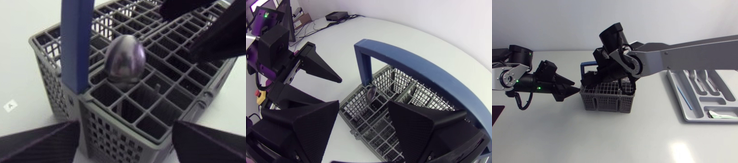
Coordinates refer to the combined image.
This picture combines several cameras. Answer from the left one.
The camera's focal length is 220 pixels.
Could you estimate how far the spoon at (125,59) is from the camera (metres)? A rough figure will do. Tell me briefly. From the viewpoint of this photo, the spoon at (125,59) is 0.15 metres away.
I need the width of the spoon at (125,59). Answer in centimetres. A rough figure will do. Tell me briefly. The breadth of the spoon at (125,59) is about 3 centimetres.
